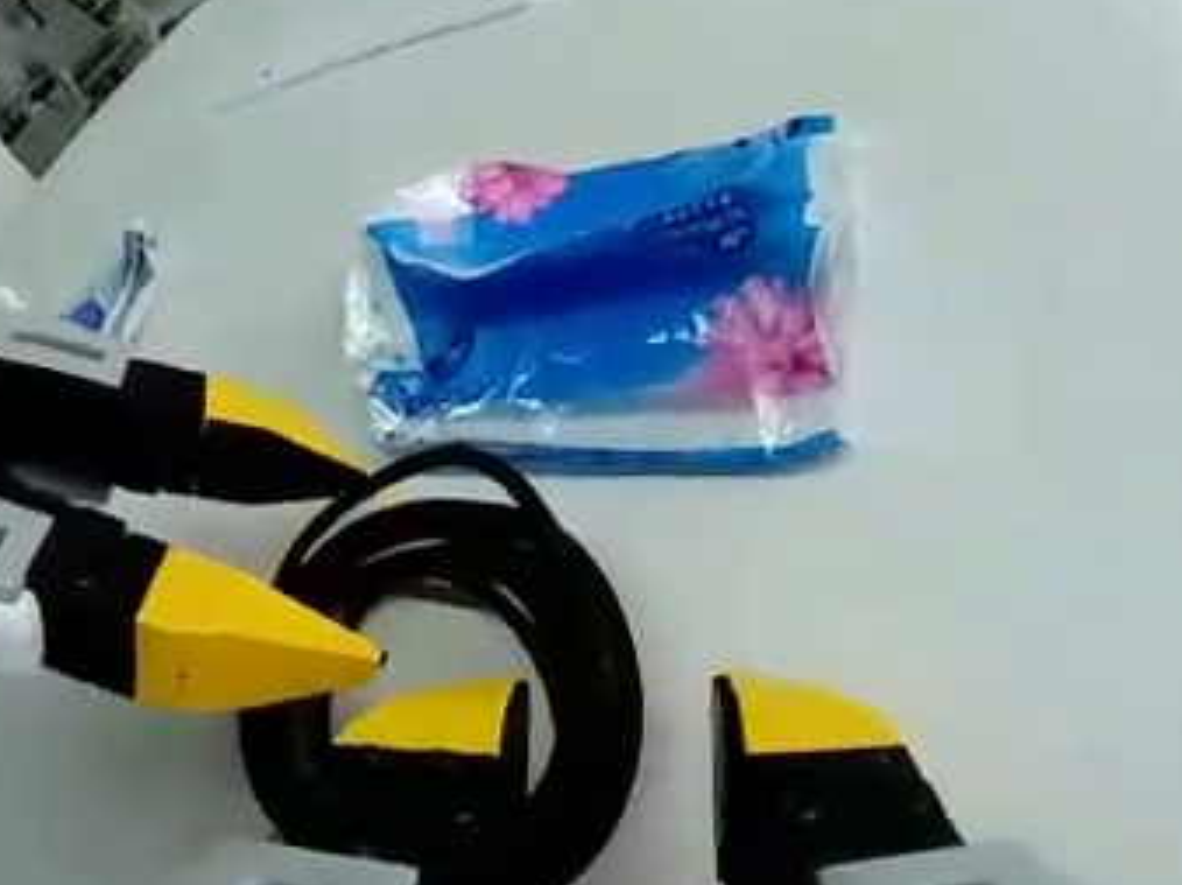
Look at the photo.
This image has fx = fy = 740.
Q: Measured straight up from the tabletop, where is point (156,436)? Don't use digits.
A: Six centimetres
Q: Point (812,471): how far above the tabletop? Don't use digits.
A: Zero centimetres
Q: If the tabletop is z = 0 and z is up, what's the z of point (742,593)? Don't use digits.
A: Zero centimetres
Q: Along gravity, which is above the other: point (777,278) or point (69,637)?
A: Point (69,637)
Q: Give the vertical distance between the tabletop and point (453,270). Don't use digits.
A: Three centimetres
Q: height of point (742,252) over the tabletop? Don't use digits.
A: Two centimetres
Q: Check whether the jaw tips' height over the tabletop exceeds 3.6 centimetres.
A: Nope
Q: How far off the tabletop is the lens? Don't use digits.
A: Fifteen centimetres
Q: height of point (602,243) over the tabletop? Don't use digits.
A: Three centimetres
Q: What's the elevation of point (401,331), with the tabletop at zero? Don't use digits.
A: Two centimetres
